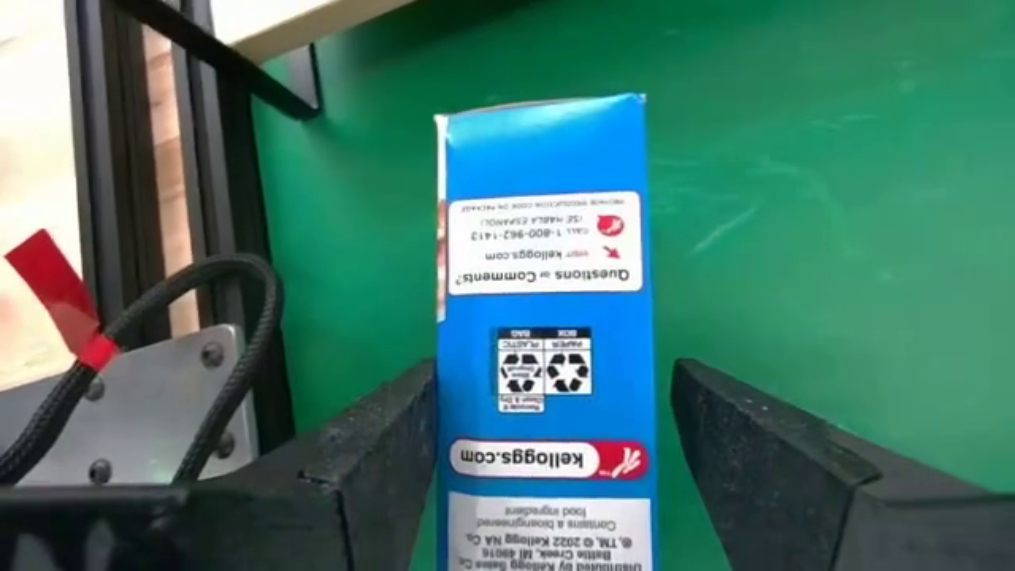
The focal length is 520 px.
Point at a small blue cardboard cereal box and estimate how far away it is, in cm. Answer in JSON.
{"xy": [544, 276], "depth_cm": 9.0}
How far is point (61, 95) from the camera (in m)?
0.201
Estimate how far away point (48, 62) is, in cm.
20.5
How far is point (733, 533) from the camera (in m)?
0.082
